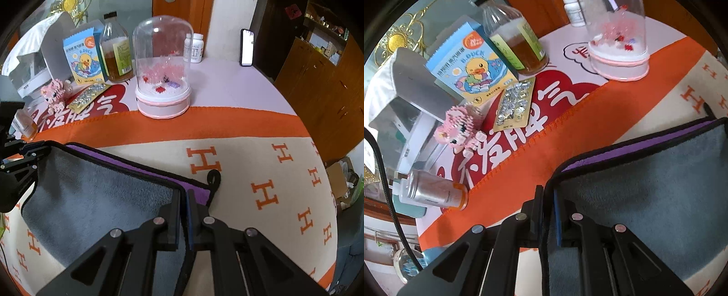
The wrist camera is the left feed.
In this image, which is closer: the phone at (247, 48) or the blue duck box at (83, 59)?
The nearer one is the blue duck box.
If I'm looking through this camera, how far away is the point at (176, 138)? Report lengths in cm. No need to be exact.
I'd estimate 23 centimetres.
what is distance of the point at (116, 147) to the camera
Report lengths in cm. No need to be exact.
About 21 centimetres from the camera.
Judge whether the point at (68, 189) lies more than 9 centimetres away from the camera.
Yes
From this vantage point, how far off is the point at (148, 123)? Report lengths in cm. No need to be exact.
The depth is 24 centimetres.
